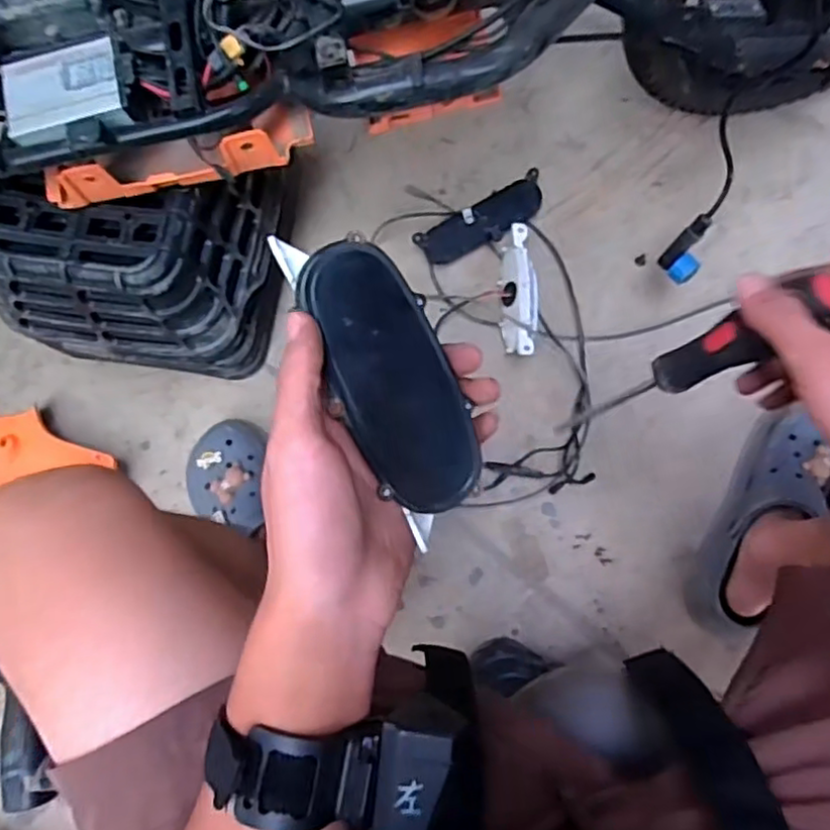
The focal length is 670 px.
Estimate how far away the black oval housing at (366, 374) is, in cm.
30.0
